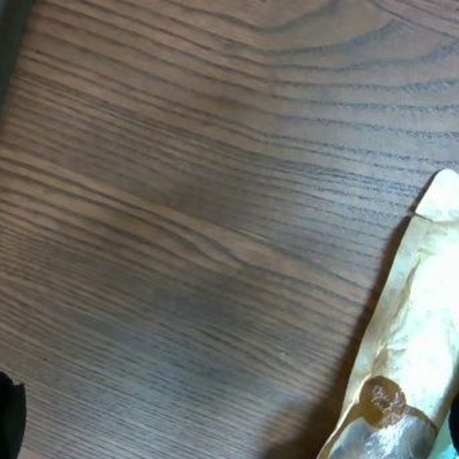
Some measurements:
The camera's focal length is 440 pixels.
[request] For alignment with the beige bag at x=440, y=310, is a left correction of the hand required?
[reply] no
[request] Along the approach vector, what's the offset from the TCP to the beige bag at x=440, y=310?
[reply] 0.094 metres
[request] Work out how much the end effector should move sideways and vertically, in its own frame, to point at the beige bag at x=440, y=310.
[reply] right: 0.098 metres, then down: 0.042 metres
